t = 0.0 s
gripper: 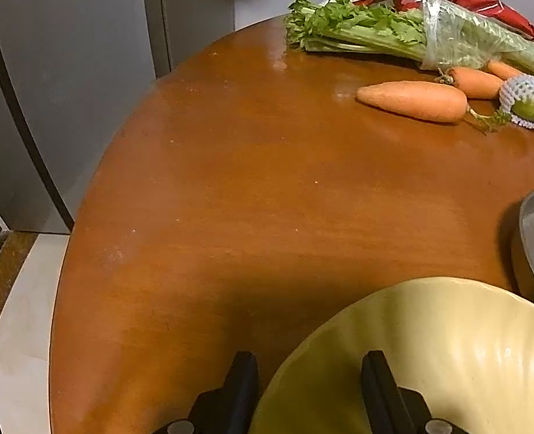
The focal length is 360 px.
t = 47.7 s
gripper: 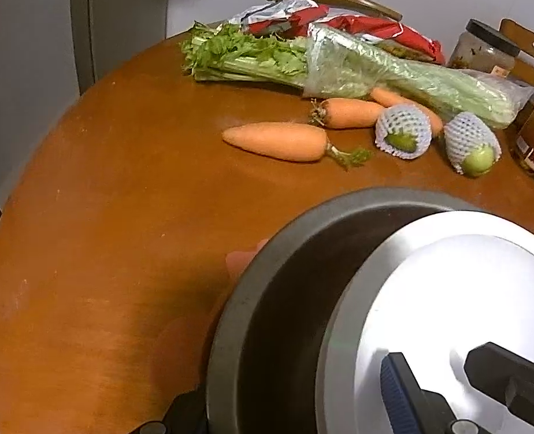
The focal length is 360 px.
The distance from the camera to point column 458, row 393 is 11.2 cm.
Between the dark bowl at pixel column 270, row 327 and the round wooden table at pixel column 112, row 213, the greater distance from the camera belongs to the round wooden table.
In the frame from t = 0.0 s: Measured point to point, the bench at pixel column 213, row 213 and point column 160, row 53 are 66.8 cm apart.
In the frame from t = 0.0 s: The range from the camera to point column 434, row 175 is 21.4 cm.
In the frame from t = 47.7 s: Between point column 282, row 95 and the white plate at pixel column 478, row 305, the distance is 33.0 cm.
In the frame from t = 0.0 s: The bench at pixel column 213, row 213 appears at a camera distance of 19.3 cm.
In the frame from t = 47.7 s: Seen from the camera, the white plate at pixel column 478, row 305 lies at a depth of 11.5 cm.
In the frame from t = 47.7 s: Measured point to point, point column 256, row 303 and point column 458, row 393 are 8.9 cm apart.
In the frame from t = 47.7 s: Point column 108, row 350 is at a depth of 18.1 cm.
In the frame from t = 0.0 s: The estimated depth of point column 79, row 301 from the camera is 15.6 cm.
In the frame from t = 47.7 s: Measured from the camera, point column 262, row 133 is 29.5 cm away.
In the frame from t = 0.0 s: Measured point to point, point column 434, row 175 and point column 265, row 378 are 16.7 cm apart.
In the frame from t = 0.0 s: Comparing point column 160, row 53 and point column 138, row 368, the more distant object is point column 160, row 53.
